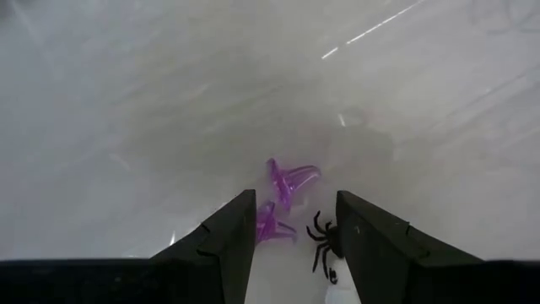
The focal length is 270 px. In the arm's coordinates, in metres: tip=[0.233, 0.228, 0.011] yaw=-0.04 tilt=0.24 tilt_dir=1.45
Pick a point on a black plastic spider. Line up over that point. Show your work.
Black plastic spider: at (331, 232)
Spot straight below the gripper: (294, 192)
Offset right in the image ≈ 0.017 m
Offset up in the image ≈ -0.019 m
Image right, in the arm's axes = (cos(yaw), sin(yaw)) = (cos(-0.04), sin(-0.04)) = (0.999, -0.040)
Image up, in the arm's axes = (-sin(yaw), cos(yaw)) = (0.040, 0.999)
Move = offset right × image right + offset up × image up = 0.017 × (0.999, -0.040) + (-0.019) × (0.040, 0.999) = (0.016, -0.020) m
Target = tip + move = (0.233, 0.228) + (0.016, -0.020) = (0.249, 0.208) m
Distance to move = √(0.016² + (-0.020)²) = 0.026 m
Already lined up (within 0.02 m)? 0.026 ≥ 0.02, so no
